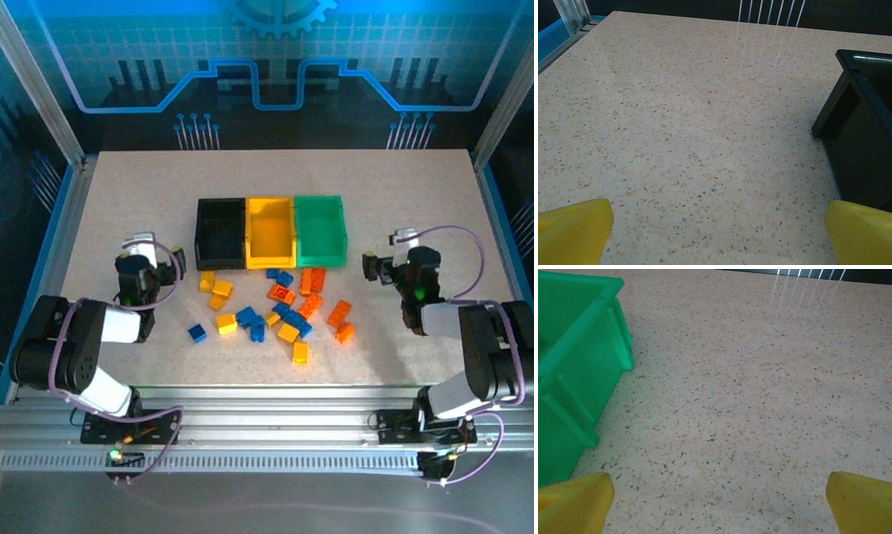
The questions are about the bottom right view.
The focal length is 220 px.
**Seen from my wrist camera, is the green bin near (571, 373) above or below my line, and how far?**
Nudge it 2.7 cm up.

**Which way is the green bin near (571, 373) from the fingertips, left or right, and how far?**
My estimate is 9.6 cm to the left.

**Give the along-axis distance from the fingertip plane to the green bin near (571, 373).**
About 6.6 cm along the axis.

